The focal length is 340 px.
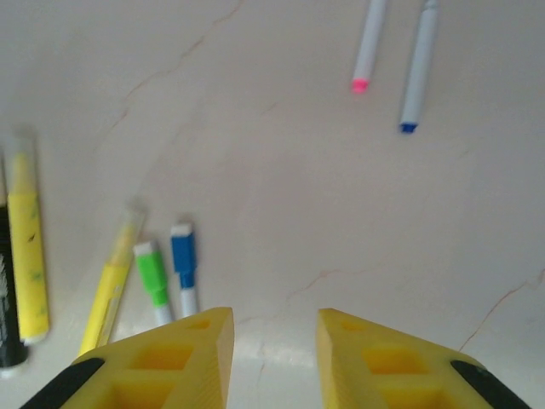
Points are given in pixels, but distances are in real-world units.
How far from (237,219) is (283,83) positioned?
0.089 metres

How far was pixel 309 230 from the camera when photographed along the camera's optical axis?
0.214 metres

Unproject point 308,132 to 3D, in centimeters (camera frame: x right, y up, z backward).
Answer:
(2.4, 4.5, -20.8)

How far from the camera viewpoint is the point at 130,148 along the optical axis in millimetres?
213

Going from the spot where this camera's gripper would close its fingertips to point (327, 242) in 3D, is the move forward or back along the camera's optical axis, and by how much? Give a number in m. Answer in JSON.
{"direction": "forward", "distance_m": 0.120}

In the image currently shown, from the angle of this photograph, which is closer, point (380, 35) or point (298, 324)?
point (380, 35)

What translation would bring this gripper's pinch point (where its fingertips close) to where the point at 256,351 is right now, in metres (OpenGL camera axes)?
(-0.011, -0.064, -0.129)

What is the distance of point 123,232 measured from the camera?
0.214m

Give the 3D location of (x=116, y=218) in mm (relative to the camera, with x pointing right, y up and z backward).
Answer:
(-101, -9, -218)

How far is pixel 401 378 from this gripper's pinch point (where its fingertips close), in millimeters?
42

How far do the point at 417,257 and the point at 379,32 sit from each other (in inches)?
5.50

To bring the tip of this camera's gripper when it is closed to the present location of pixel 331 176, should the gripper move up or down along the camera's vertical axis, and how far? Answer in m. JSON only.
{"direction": "up", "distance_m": 0.051}

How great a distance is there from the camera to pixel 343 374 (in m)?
0.063

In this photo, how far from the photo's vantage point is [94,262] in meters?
0.221

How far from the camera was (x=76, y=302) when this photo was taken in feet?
0.735

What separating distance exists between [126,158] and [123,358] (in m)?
0.174

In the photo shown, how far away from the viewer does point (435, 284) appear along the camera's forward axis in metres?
0.214

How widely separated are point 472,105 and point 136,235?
225 mm

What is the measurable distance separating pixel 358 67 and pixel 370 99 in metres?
0.020

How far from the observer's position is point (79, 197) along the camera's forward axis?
21.7 cm

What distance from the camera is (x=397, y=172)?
0.684 ft

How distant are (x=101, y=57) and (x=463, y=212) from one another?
0.248 metres

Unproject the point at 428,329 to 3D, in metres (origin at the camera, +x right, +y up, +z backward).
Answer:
(0.103, -0.081, -0.217)
